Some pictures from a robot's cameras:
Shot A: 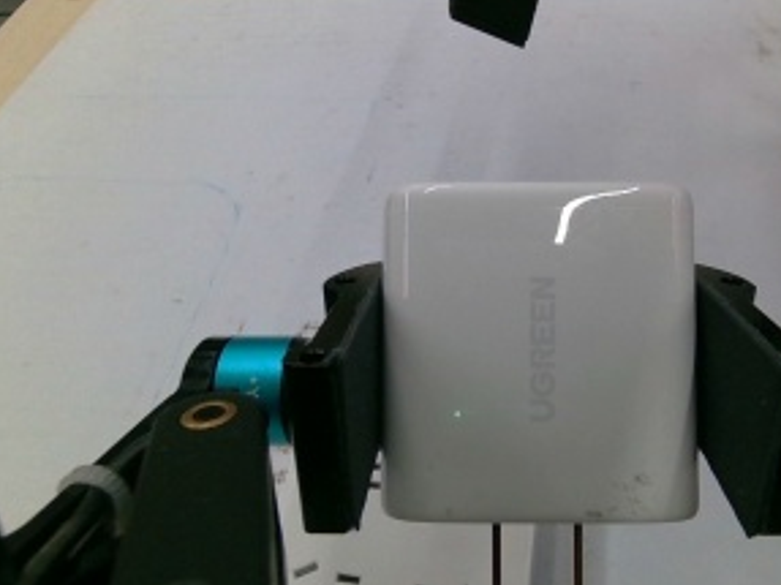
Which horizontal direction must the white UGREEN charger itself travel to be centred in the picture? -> Left.
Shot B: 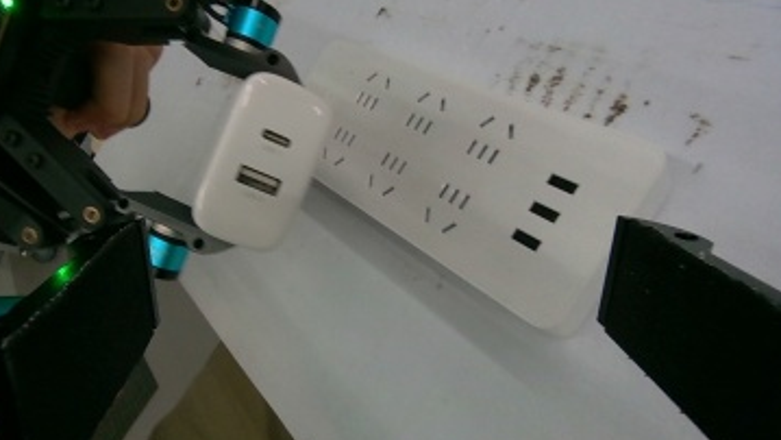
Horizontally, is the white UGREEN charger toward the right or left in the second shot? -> Left.
